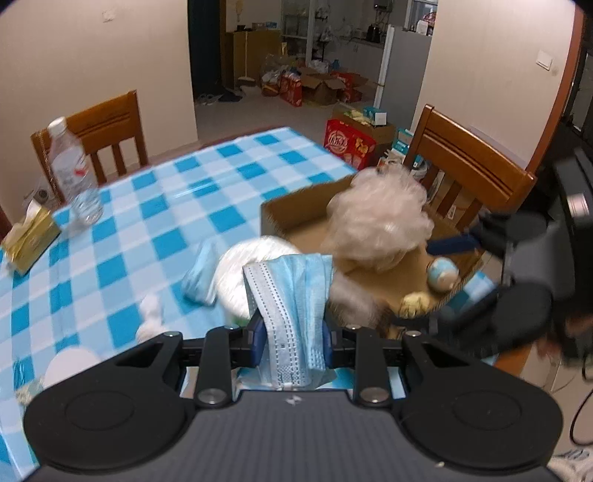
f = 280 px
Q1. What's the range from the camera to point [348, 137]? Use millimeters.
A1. about 1805 millimeters

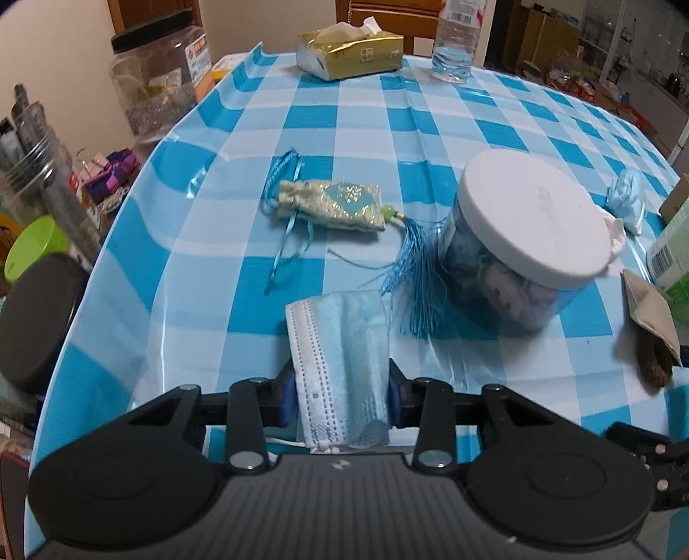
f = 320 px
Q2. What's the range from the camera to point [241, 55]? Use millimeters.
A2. about 395 millimeters

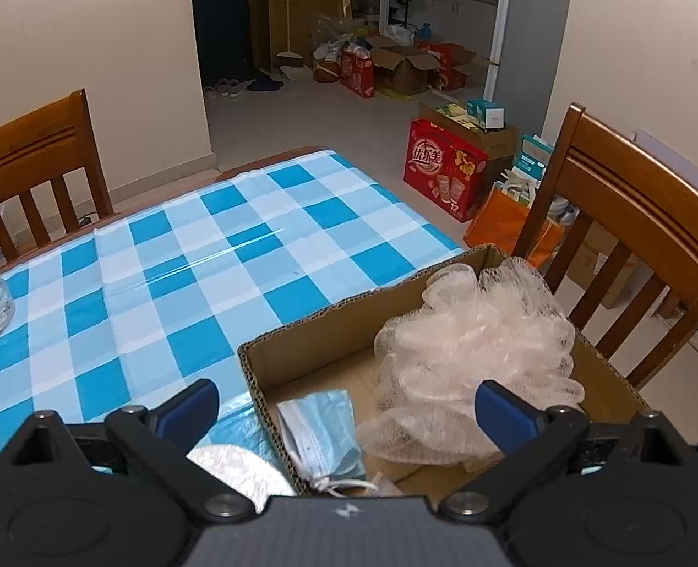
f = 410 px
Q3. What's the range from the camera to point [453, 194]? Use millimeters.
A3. about 1792 millimeters

